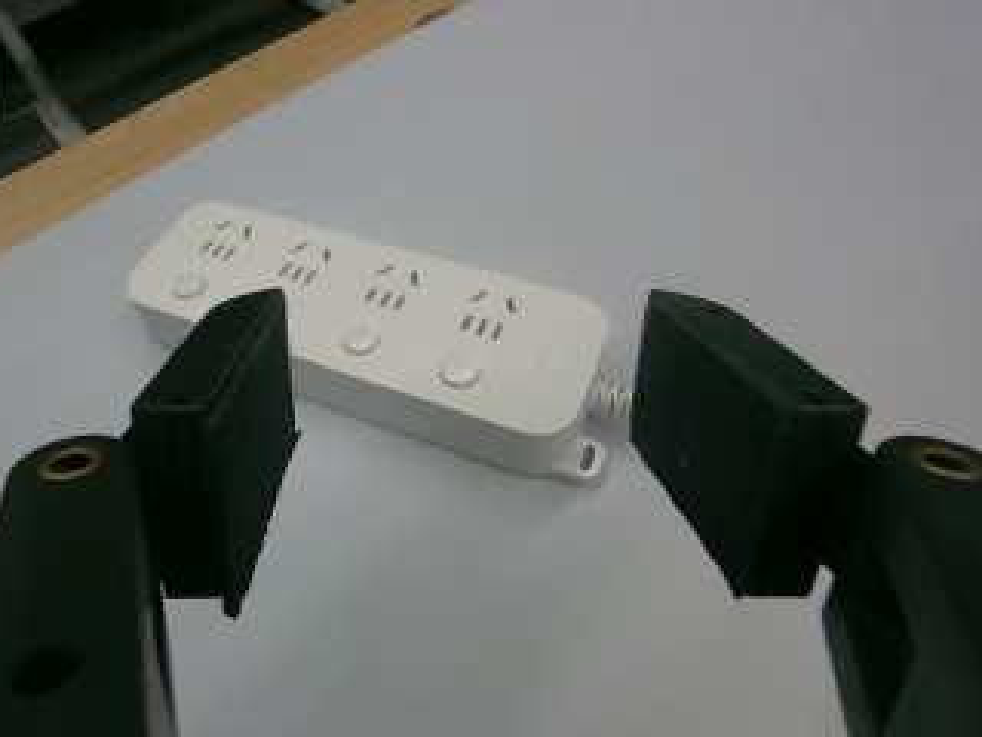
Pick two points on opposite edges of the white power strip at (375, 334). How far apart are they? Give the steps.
Actual span ≈ 7.4 cm
Endpoints: (355, 412), (399, 249)
Span in the image = √((399 - 355)² + (412 - 249)²) = 169 px
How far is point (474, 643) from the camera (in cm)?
22.5
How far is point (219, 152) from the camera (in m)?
0.397
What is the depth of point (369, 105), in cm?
40.9
